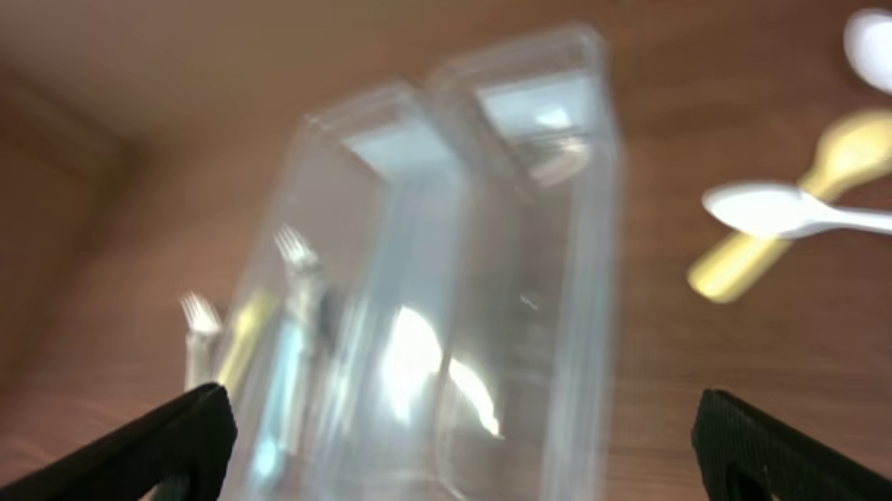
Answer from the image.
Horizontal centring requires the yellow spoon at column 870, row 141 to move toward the left.
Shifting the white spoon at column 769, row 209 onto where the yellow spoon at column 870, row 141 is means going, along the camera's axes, 6cm to the right, 4cm up and 1cm back.
